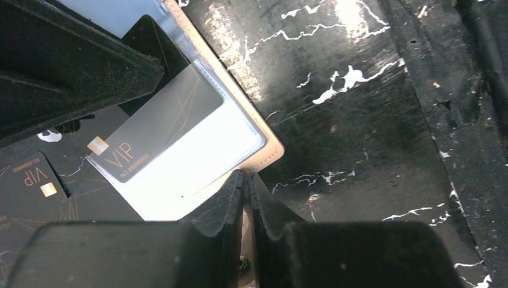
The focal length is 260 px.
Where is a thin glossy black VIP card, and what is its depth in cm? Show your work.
Position in the image: (186, 101)
Edge pixels: (140, 108), (170, 145)
Apparent size = √((170 - 140)² + (145 - 108)²) = 48 px
True size ≈ 2.7 cm
Distance = focal length × true size / apparent size = 260 × 2.7 / 48 = 14.6 cm
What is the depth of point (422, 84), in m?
0.127
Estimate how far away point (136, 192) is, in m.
0.168
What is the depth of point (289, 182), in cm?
14.9
